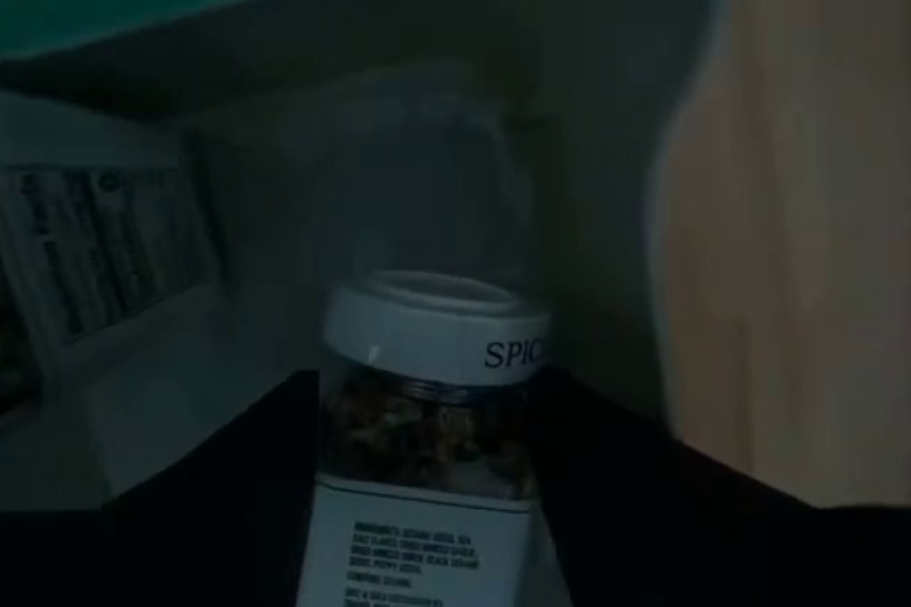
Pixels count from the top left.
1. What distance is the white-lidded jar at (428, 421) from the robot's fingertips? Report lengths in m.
~0.021 m
